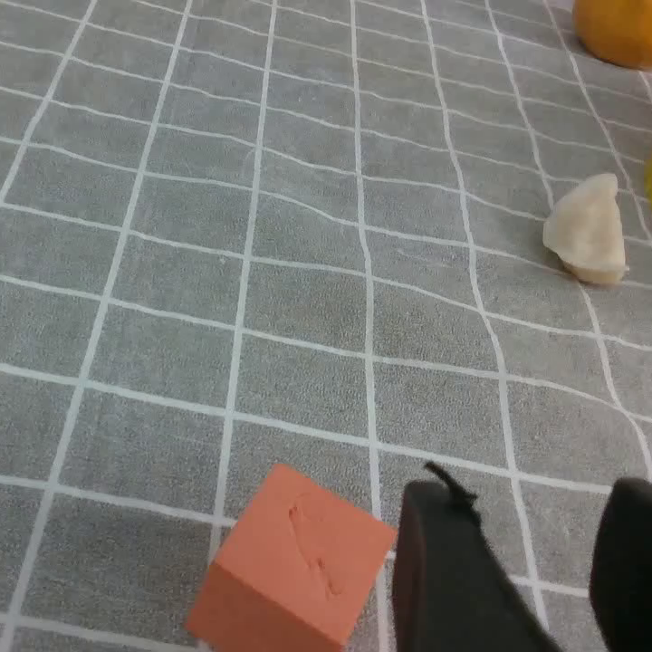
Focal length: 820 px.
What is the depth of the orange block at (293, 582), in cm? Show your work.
Physical size: about 3.5 cm
Opposite edges: (224, 542), (357, 619)
Size in pixels = sqrt((357 - 224)^2 + (619 - 542)^2) = 154 px
Distance = focal length * physical size / size in pixels = 820 * 3.5 / 154 = 18.6 cm
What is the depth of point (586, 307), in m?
0.34
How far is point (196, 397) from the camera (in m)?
0.27
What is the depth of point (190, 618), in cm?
20.9
